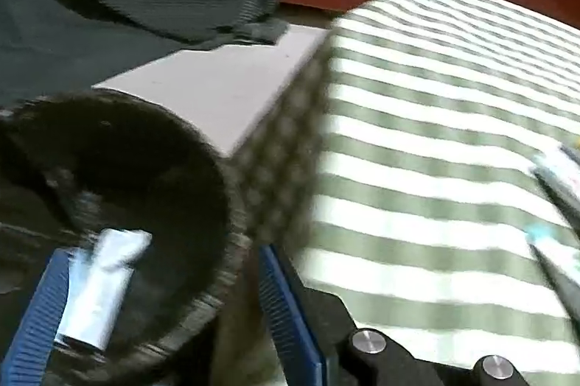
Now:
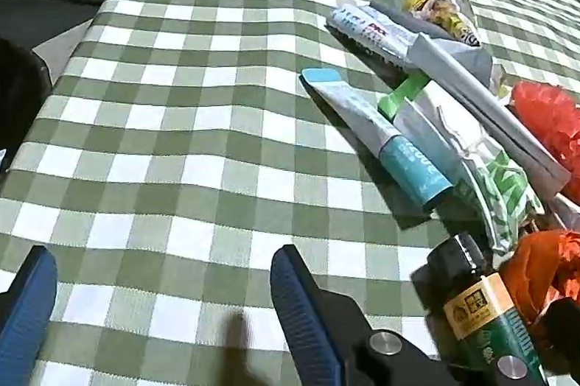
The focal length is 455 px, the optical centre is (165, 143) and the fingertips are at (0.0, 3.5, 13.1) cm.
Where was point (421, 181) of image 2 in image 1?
out of view
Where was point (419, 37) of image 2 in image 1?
out of view
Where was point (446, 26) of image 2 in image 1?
out of view
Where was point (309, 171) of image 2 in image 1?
[540, 337]
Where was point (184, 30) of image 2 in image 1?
[417, 169]
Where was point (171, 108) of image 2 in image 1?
[434, 273]
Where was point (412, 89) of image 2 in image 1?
out of view
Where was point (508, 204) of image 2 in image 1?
out of view
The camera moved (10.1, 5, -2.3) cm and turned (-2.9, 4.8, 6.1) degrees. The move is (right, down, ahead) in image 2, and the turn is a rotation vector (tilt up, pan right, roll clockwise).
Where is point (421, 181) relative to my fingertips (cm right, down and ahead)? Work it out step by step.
Match in image 1: out of view, so can't triangulate
Estimated depth ≈ 15.1 cm
Right of the camera ≈ 9.6 cm
Down from the camera ≈ 1.4 cm
Offset = (right, down, depth) − fingertips = (9.6, 1.4, 15.1) − (0.0, 3.5, 13.1) = (9.6, -2.1, 2.0) cm
Between the fingers? no
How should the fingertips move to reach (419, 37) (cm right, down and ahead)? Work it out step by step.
Match in image 1: out of view, so can't triangulate
Estimated depth ≈ 18.0 cm
Right of the camera ≈ 11.6 cm
Down from the camera ≈ -4.8 cm
Offset = (right, down, depth) − fingertips = (11.6, -4.8, 18.0) − (0.0, 3.5, 13.1) = (11.6, -8.3, 4.9) cm
Between the fingers? no
